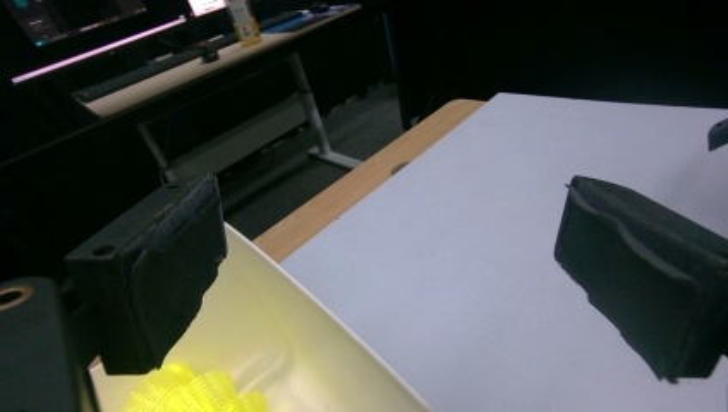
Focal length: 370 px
> For this image, determine the depth of the surface at x=167, y=93.
98.8cm
> depth check: the surface at x=321, y=31 vs the surface at x=261, y=186, which is farther
the surface at x=261, y=186
> Determine whether the surface at x=55, y=52 is positioned farther from the camera than the surface at x=613, y=225. Return a boolean.
true
> So how far away from us is the surface at x=289, y=263 in this picture?
43.4cm
> How far is the surface at x=503, y=376 from me, looking through this camera?
27.3cm
